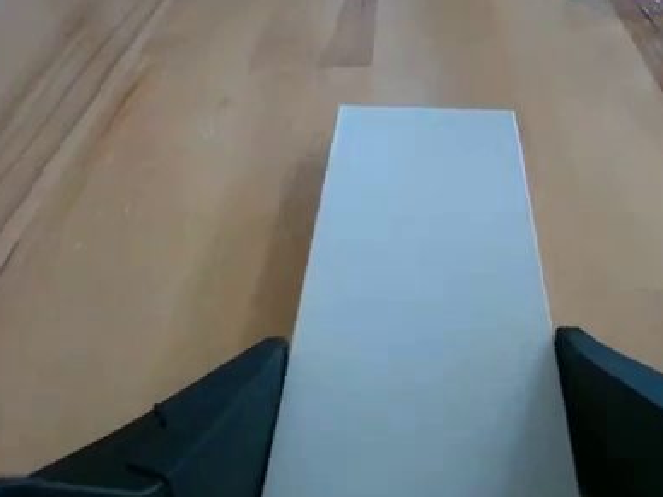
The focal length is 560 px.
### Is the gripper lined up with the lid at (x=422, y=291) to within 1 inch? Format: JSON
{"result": true}

